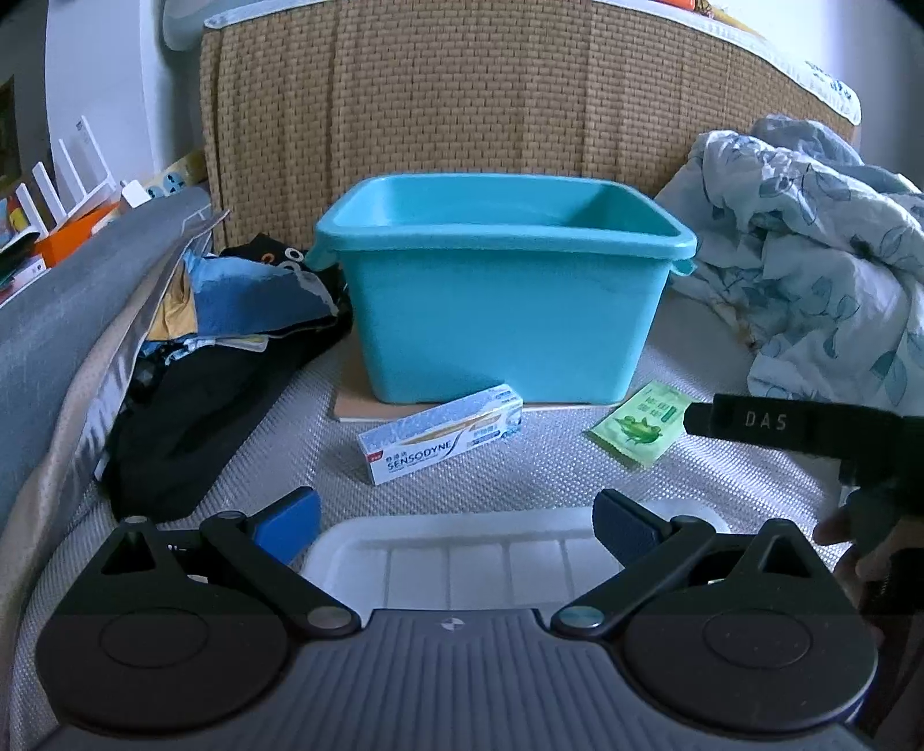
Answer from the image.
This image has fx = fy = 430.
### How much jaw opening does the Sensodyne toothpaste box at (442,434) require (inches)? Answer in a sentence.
The estimated width of the Sensodyne toothpaste box at (442,434) is 1.4 inches.

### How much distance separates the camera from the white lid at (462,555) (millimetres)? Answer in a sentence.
From the lens, the white lid at (462,555) is about 228 millimetres away.

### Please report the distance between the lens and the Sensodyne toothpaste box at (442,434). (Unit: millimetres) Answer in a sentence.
In camera coordinates, the Sensodyne toothpaste box at (442,434) has a depth of 292 millimetres.

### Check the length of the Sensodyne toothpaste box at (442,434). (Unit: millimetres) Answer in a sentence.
The true length of the Sensodyne toothpaste box at (442,434), not its pixel size, is 118 millimetres.

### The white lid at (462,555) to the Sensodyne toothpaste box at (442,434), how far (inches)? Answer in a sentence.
The real-world distance between the white lid at (462,555) and the Sensodyne toothpaste box at (442,434) is approximately 3.5 inches.

